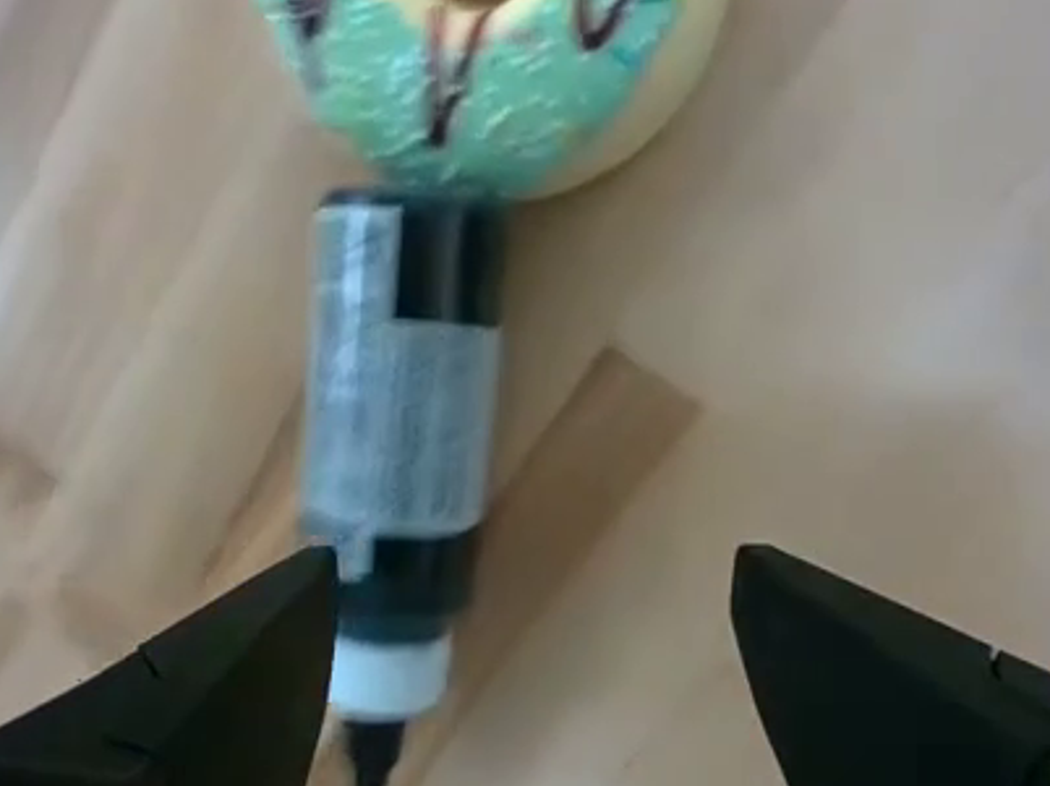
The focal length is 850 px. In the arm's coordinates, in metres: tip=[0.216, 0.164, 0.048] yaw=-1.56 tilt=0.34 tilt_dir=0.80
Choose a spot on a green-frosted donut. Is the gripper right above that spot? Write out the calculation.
Green-frosted donut: pixel (471, 56)
Where the gripper would land: (594, 489)
Error right in the image ≈ -0.017 m
Error up in the image ≈ 0.076 m
Image right, in the arm's axes = (cos(yaw), sin(yaw)) = (cos(-1.56), sin(-1.56)) = (0.011, -1.000)
Image up, in the arm's axes = (-sin(yaw), cos(yaw)) = (1.000, 0.011)
Move = error right × image right + error up × image up = -0.017 × (0.011, -1.000) + 0.076 × (1.000, 0.011) = (0.076, 0.018) m
Goal = tip + move = (0.216, 0.164) + (0.076, 0.018) = (0.292, 0.182) m
Length of the move = √(0.076² + 0.018²) = 0.078 m
Lined up (within 0.02 m)? 0.078 ≥ 0.02, so no
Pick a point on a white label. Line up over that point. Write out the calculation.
White label: pixel (393, 484)
Where the gripper would land: (594, 489)
Error right in the image ≈ -0.031 m
Error up in the image ≈ 0.005 m
Image right, in the arm's axes = (cos(yaw), sin(yaw)) = (cos(-1.56), sin(-1.56)) = (0.011, -1.000)
Image up, in the arm's axes = (-sin(yaw), cos(yaw)) = (1.000, 0.011)
Move = error right × image right + error up × image up = -0.031 × (0.011, -1.000) + 0.005 × (1.000, 0.011) = (0.005, 0.031) m
Goal = tip + move = (0.216, 0.164) + (0.005, 0.031) = (0.221, 0.195) m
Length of the move = √(0.005² + 0.031²) = 0.031 m
Already lined up (within 0.02 m)? 0.031 ≥ 0.02, so no
